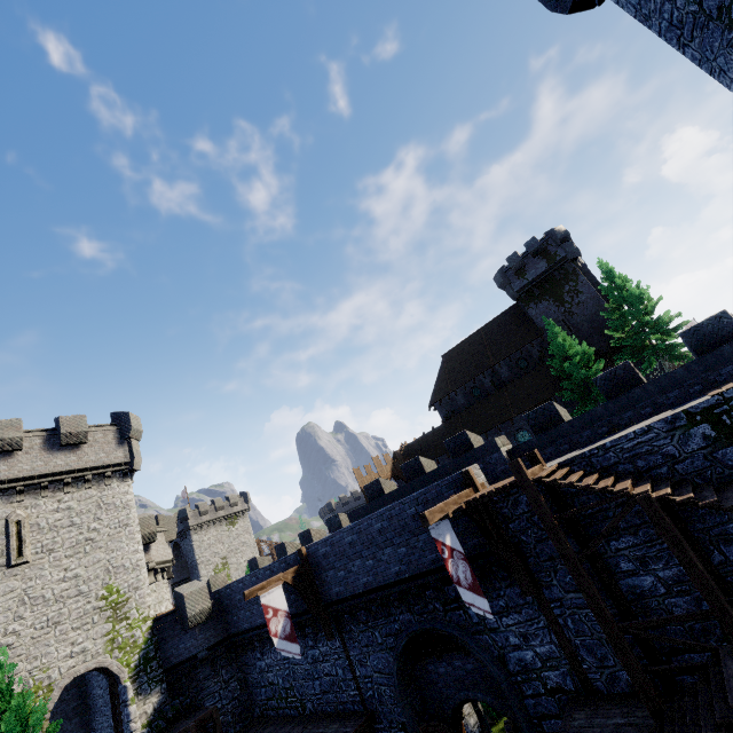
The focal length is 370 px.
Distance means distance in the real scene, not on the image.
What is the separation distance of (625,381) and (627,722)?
32.1ft

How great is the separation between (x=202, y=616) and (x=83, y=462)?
11.6 m

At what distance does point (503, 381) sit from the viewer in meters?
40.0

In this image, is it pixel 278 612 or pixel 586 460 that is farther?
pixel 278 612

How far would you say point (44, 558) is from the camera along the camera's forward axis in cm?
1917

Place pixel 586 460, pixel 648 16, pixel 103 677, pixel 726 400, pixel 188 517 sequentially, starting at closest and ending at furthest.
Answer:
pixel 648 16 < pixel 726 400 < pixel 586 460 < pixel 103 677 < pixel 188 517

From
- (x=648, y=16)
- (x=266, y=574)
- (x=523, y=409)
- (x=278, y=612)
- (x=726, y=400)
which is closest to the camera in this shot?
(x=648, y=16)

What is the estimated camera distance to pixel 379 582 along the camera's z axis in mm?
14891

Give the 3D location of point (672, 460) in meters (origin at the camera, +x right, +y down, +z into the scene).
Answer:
(8.01, 2.47, 9.58)

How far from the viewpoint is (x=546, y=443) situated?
14.7 metres

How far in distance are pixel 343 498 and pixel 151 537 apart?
47.3 meters

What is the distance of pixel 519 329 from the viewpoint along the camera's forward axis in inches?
1569

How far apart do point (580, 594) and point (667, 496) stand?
4.53 metres

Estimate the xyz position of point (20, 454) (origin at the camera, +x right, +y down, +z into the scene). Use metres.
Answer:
(-19.36, 4.90, 20.48)

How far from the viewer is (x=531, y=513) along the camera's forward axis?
11727mm

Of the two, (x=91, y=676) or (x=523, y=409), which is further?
(x=523, y=409)

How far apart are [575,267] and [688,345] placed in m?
27.0

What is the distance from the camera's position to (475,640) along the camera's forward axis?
12703mm

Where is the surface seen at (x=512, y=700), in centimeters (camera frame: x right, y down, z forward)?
(468, 1070, 1174)

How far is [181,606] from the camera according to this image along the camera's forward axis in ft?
68.6

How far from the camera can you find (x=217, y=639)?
2120 centimetres

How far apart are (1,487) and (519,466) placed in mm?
25415

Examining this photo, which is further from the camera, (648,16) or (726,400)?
(726,400)
